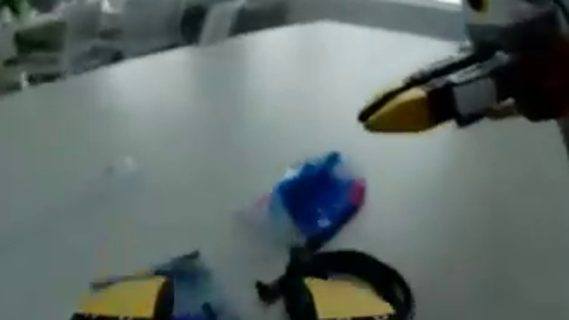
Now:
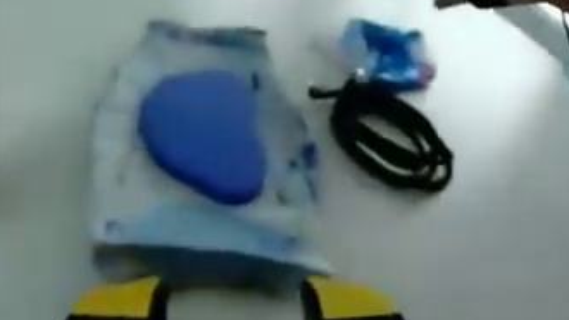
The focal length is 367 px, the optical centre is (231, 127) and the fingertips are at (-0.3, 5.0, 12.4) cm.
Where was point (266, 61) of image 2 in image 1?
[210, 284]
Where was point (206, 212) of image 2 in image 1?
out of view
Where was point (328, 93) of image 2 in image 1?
[275, 287]
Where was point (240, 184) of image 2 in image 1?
out of view
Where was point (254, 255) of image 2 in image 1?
out of view
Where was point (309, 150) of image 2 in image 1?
out of view
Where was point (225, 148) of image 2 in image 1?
out of view
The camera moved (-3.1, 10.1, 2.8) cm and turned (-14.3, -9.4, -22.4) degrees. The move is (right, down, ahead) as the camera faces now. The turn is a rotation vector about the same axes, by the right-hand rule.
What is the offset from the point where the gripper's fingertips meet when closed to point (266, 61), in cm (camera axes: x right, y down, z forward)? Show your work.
Match in image 1: (210, 284)
Lens distortion: too large to triangulate
Estimated depth: about 28.4 cm
Right of the camera = (x - centre x) * depth / focal length = (266 - 231) * 28.4 / 367 = 2.7 cm
Down from the camera = (y - centre y) * depth / focal length = (61 - 127) * 28.4 / 367 = -5.1 cm
Offset = (right, down, depth) - fingertips = (2.7, -5.1, 28.4) - (-0.3, 5.0, 12.4) = (3.0, -10.1, 16.0) cm
Would the fingertips close on that exact spot? no
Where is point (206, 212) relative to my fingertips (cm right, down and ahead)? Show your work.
Match in image 1: out of view, so can't triangulate
Estimated depth: about 16.3 cm
Right of the camera = (x - centre x) * depth / focal length = (206 - 231) * 16.3 / 367 = -1.1 cm
Down from the camera = (y - centre y) * depth / focal length = (212 - 127) * 16.3 / 367 = 3.8 cm
Offset = (right, down, depth) - fingertips = (-1.1, 3.8, 16.3) - (-0.3, 5.0, 12.4) = (-0.8, -1.2, 3.9) cm
Would the fingertips close on that exact spot? no
